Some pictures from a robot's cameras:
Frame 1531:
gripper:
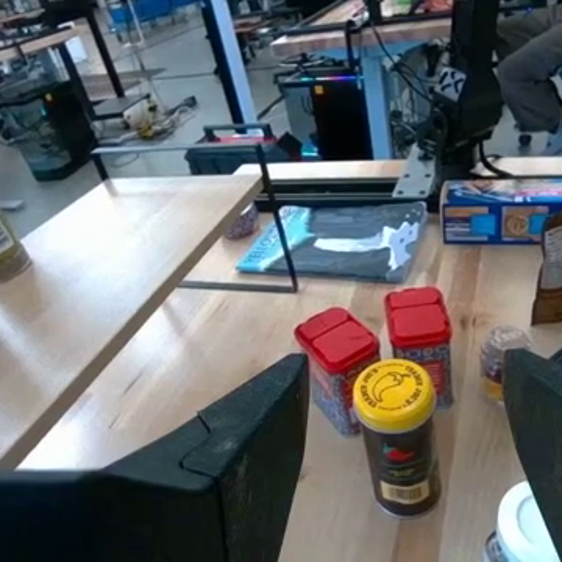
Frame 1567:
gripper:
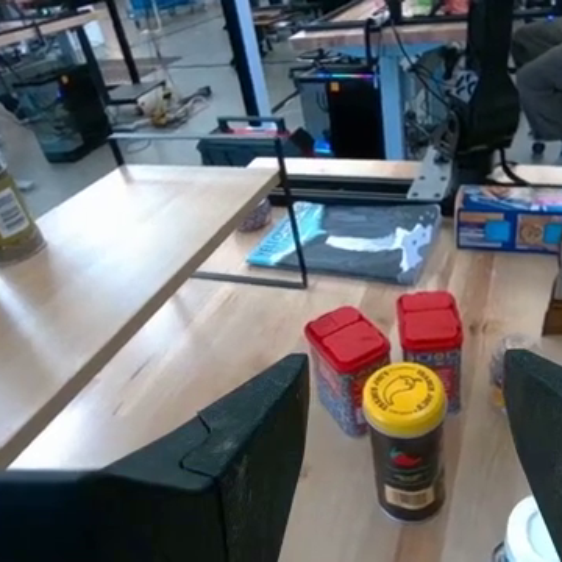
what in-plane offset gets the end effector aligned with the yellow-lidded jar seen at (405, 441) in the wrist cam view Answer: Right by 0.7 in / down by 5.1 in
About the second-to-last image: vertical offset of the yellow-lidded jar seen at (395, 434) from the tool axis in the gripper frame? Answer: Down by 5.0 in
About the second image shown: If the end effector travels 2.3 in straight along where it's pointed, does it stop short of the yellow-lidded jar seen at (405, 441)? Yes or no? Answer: Yes
